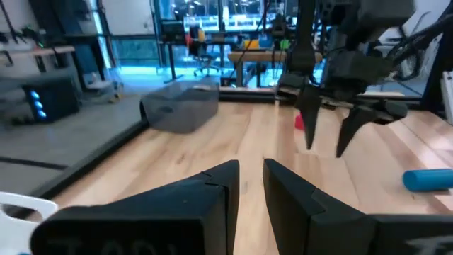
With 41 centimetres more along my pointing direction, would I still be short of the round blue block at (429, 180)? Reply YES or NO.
NO
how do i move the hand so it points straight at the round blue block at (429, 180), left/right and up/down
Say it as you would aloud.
right twenty-eight centimetres / down thirteen centimetres
